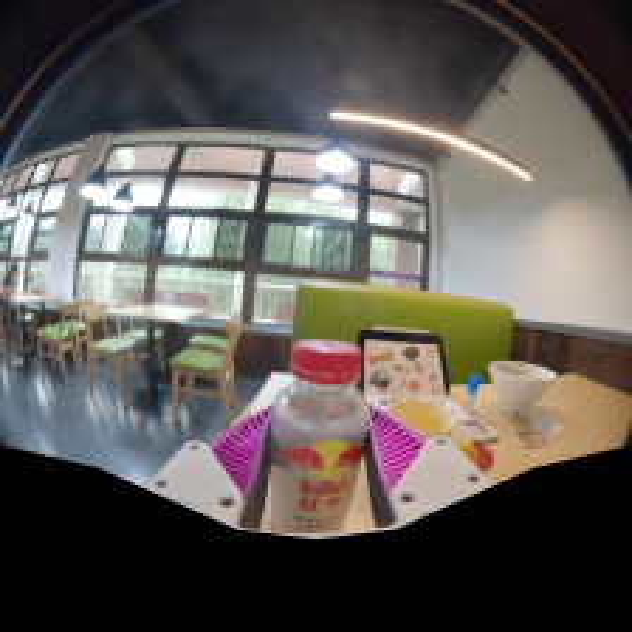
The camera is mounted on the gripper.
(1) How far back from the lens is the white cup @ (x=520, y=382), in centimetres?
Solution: 33.9
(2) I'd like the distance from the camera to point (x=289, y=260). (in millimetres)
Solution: 2948
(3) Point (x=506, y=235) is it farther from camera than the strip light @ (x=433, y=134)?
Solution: Yes
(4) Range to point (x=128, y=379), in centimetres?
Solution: 197.2
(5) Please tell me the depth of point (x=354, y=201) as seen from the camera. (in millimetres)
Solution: 3001
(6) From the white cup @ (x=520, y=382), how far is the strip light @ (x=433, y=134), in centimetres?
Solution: 121.5
